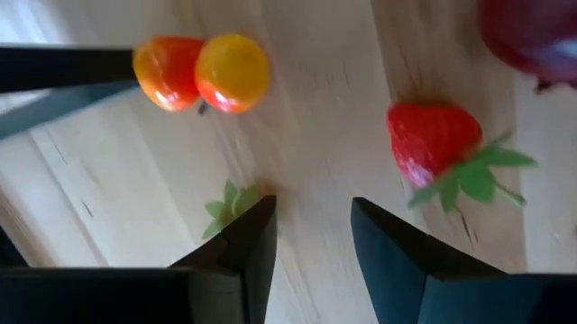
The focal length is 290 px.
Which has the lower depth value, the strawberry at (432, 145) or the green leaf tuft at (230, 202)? Should be the strawberry.
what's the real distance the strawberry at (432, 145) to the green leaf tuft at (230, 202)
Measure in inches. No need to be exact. 4 in
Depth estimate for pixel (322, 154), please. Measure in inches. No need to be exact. It's 6 in away.
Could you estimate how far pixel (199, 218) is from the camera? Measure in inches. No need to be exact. 7 in.
